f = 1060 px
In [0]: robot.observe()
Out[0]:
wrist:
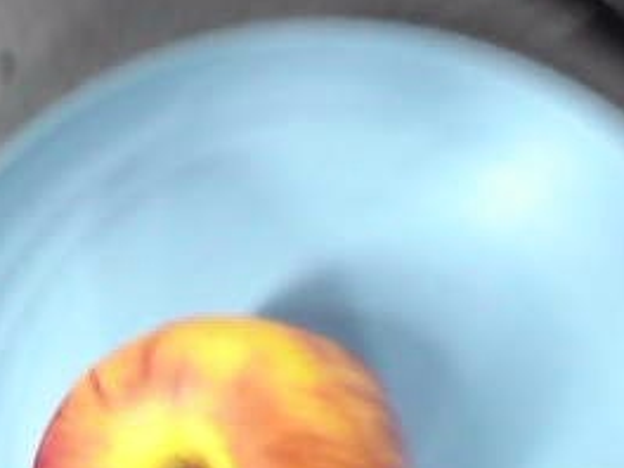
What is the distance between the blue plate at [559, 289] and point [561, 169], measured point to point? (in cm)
2.6 centimeters.
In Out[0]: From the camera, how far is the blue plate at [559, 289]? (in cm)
23.7 centimeters.
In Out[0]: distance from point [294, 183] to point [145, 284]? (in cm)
4.2 centimeters.
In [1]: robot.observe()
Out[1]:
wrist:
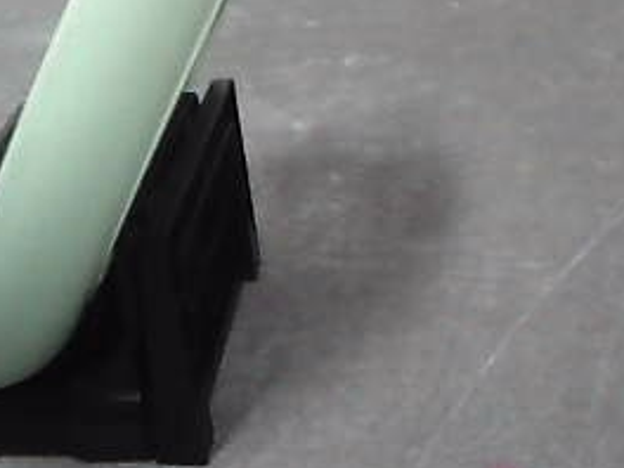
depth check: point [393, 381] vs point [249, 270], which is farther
Point [249, 270].
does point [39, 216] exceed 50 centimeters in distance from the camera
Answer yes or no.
No.
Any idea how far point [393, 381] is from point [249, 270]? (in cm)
8.8 centimeters.
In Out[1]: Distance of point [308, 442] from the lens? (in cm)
32.4 centimeters.
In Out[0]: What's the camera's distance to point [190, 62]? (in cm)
23.4 centimeters.
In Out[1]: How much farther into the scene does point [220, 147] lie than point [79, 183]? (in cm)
11.3 centimeters.
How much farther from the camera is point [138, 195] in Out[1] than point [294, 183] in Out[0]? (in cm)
4.6 centimeters.
